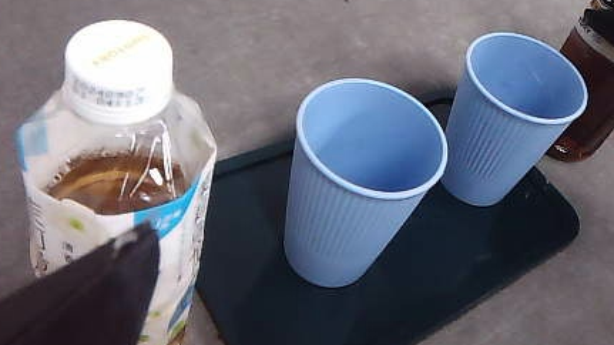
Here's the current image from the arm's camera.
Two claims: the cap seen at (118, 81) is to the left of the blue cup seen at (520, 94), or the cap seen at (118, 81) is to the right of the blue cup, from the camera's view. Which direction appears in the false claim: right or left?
Right
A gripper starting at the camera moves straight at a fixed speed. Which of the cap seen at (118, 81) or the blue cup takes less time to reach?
The cap
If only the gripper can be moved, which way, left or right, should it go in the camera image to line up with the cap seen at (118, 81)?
Left
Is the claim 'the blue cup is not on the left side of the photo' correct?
Yes
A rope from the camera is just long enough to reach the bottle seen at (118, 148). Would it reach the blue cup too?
No
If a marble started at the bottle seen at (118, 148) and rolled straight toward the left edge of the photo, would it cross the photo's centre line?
No
